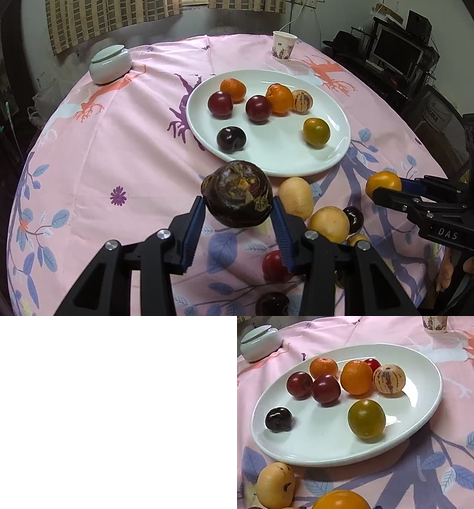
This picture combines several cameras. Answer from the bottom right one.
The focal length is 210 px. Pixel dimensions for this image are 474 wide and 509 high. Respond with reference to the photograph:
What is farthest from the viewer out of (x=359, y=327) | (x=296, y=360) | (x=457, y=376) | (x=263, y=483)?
(x=359, y=327)

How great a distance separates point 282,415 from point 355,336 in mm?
327

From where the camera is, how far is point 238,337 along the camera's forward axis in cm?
134.7

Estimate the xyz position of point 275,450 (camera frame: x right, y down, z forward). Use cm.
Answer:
(-9.1, 4.1, 22.7)

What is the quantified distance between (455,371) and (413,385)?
80 mm

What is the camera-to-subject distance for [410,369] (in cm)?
29.7

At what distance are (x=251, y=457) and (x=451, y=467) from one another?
0.238 m

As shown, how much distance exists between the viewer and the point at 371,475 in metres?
0.191

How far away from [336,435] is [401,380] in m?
0.103

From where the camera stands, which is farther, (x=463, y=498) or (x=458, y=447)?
(x=458, y=447)

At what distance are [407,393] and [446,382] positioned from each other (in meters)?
0.063

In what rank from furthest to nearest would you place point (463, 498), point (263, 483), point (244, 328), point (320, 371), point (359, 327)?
point (244, 328) → point (359, 327) → point (320, 371) → point (263, 483) → point (463, 498)

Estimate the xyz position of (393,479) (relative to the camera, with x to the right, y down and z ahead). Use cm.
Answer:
(3.5, 6.0, 18.4)

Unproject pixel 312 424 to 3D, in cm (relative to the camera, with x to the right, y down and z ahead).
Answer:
(-5.4, 1.5, 26.4)

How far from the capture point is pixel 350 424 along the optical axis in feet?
0.700

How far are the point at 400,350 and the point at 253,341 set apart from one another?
0.454 meters

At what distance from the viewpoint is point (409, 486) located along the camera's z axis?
0.174 meters

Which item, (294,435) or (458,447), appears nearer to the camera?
(458,447)

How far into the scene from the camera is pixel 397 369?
25.8 cm

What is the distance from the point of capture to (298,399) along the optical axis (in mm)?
320

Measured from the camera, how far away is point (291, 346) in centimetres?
55.4

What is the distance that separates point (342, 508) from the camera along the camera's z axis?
97 millimetres

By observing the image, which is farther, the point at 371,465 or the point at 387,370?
the point at 387,370
